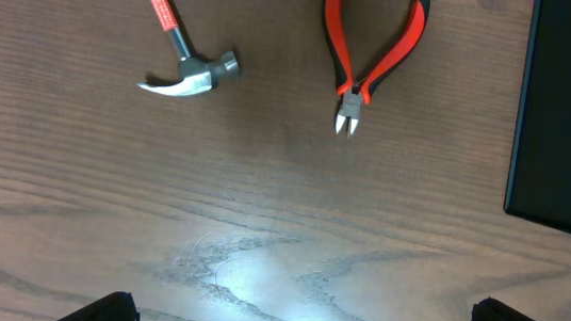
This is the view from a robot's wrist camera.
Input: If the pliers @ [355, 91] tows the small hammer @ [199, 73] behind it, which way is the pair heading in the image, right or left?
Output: right
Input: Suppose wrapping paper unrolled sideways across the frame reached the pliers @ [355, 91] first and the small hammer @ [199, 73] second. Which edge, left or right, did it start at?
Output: right
